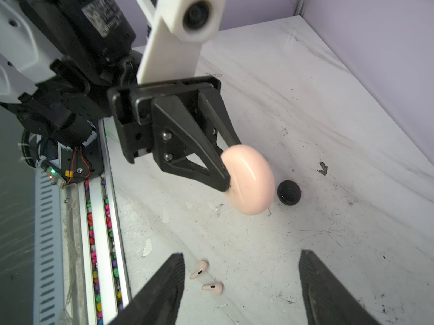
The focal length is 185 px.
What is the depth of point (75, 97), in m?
0.209
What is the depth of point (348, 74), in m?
0.581
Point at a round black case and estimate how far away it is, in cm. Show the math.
Location: (289, 192)
Edge pixels: (280, 201), (297, 184)
Size in pixels = sqrt((297 - 280)^2 + (201 - 184)^2) = 24 px
True size: about 4.8 cm
Distance from the camera = focal length * true size / size in pixels = 185 * 4.8 / 24 = 37.0 cm
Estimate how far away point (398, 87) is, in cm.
50.5
